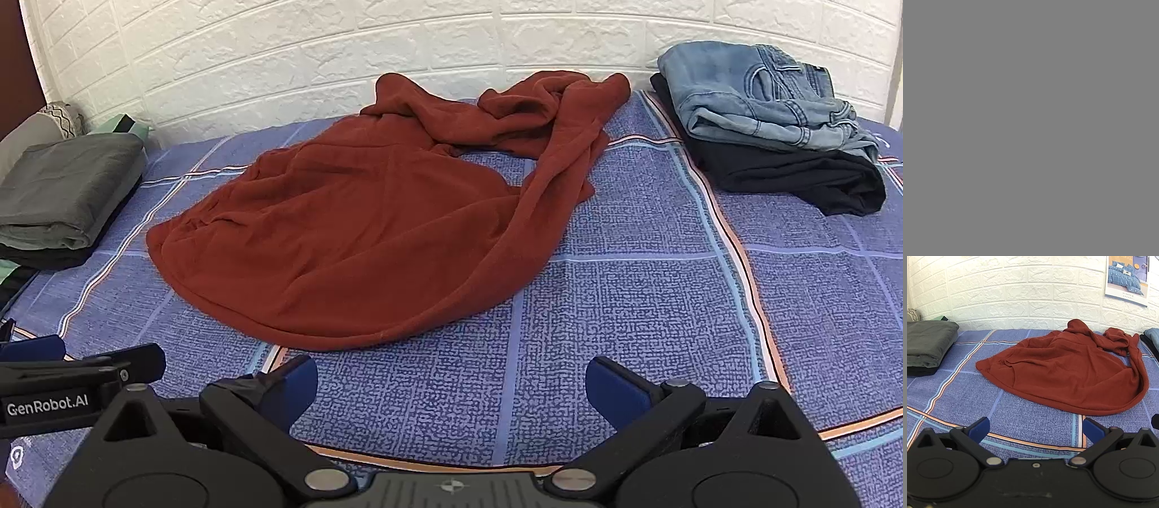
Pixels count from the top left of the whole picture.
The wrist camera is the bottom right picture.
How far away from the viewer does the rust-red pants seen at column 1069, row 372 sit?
about 12.7 in

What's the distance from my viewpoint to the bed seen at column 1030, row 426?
about 9.5 in

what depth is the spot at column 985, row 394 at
about 11.9 in

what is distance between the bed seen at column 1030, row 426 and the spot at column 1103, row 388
about 6.6 in

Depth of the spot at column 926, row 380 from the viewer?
about 13.4 in

